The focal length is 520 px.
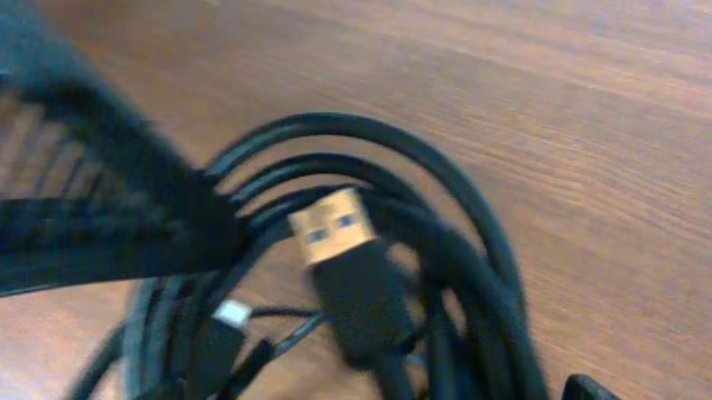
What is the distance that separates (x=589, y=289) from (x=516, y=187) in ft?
0.28

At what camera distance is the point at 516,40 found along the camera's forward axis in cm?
43.6

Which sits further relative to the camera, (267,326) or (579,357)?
(267,326)

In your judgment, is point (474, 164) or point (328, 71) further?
point (328, 71)

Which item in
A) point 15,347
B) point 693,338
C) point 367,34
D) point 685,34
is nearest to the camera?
point 693,338

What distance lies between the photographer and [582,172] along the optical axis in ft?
1.13

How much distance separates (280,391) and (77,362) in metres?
0.14

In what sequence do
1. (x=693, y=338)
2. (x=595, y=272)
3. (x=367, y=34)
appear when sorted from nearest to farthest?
(x=693, y=338) → (x=595, y=272) → (x=367, y=34)

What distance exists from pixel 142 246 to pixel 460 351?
0.07 m

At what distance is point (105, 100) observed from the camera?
0.342ft

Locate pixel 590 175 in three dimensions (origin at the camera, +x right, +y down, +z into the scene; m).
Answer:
(0.156, -0.016, 0.340)

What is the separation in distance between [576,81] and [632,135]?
0.216 ft

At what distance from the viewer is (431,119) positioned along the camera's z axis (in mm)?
398

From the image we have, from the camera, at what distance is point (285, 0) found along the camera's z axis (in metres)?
0.54

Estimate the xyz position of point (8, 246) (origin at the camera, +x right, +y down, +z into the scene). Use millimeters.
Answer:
(-67, 9, 103)

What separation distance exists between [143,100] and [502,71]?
0.31 m

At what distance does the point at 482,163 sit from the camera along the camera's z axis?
0.36m

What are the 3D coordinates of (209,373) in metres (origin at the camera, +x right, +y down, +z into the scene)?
(-0.039, 0.047, 0.141)

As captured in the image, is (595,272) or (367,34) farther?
(367,34)

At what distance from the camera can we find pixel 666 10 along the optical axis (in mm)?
425

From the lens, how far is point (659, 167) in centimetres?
33.3

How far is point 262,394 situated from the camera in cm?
29.2

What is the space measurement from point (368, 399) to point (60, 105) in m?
0.23
